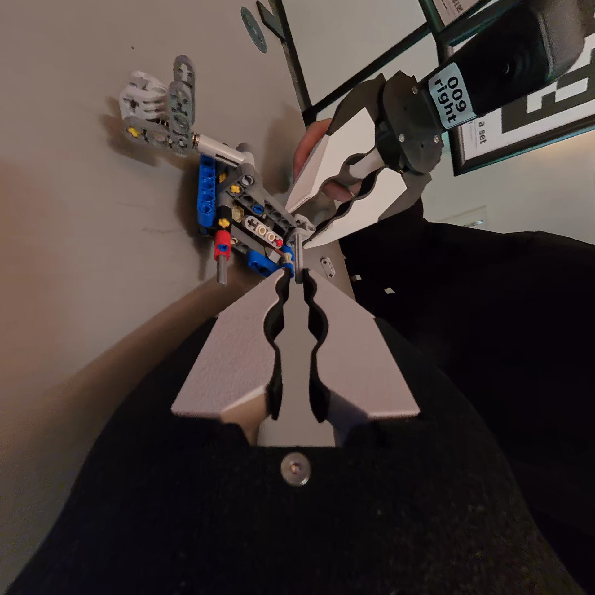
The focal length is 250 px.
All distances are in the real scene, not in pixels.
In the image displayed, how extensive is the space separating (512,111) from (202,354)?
2.280ft

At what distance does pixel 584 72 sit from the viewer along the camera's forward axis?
41.7 cm

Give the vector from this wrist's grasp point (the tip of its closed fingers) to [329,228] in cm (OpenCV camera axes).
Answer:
(2.2, -3.3, 1.8)

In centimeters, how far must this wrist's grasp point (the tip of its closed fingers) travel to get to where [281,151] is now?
15.3

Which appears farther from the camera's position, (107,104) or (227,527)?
(107,104)

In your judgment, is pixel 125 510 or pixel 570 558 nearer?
pixel 125 510

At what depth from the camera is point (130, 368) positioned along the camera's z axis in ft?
0.323

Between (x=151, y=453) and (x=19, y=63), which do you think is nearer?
(x=151, y=453)

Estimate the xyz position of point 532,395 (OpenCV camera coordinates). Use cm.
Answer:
(23.6, 9.8, 25.1)

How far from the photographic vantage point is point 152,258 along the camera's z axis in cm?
11.5

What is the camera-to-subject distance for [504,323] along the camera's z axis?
0.295 metres

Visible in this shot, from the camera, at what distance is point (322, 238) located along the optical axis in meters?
0.172

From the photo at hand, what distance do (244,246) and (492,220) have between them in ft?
15.117

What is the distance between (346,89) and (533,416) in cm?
87.8

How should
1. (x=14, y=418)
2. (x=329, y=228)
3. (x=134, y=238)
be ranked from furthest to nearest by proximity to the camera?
(x=329, y=228) → (x=134, y=238) → (x=14, y=418)

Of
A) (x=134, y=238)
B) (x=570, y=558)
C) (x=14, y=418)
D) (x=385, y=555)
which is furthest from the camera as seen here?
(x=570, y=558)

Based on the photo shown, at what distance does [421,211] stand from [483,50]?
0.219 m

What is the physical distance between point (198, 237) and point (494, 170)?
456.7 centimetres

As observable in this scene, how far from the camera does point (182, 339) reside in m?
0.119

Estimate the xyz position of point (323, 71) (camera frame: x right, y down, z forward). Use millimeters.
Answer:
(244, -2104, 2323)

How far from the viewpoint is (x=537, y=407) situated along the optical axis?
0.244 metres

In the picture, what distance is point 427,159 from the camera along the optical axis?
0.204 metres

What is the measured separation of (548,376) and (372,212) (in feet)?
0.823

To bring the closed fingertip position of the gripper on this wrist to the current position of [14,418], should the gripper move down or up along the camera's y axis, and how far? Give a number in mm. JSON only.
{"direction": "down", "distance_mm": 49}

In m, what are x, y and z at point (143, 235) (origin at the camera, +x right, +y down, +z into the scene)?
(-0.070, -0.028, 0.113)

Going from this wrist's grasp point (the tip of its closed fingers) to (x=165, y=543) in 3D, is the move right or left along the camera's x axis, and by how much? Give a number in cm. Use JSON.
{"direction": "left", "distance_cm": 2.2}

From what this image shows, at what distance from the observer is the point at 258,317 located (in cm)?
9.6
